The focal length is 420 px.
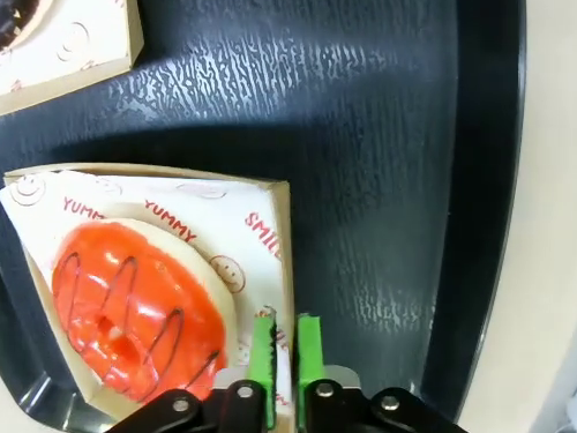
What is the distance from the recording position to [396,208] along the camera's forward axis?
183 millimetres

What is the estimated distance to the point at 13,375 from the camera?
0.224 m

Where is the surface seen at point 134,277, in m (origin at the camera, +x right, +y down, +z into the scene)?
(-0.055, 0.022, 0.142)

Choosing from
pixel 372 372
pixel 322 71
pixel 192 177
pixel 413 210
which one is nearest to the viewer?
pixel 192 177

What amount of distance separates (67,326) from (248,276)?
3.47 inches

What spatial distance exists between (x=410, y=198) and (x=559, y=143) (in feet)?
0.264

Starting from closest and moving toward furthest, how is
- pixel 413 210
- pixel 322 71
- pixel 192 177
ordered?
pixel 192 177
pixel 322 71
pixel 413 210

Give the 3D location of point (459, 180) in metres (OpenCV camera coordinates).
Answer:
(0.075, -0.016, 0.173)

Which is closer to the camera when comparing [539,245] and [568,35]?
[568,35]

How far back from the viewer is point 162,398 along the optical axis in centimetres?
9.6

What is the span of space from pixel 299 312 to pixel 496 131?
0.416 feet

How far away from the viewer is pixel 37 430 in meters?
0.288

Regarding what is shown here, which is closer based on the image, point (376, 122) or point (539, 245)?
point (376, 122)

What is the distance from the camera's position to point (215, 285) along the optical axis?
147 mm

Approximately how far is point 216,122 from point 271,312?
0.081 m

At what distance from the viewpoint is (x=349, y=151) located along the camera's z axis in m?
0.173

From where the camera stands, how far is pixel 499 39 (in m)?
0.135

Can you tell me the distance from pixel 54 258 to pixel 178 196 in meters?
0.071

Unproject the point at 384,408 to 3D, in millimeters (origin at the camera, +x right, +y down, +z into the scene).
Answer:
(24, 46, 93)

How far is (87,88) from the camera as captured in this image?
6.55 inches

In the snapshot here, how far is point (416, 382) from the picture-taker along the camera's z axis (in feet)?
0.741

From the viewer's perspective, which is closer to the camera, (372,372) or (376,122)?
(376,122)

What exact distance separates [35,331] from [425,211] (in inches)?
9.53
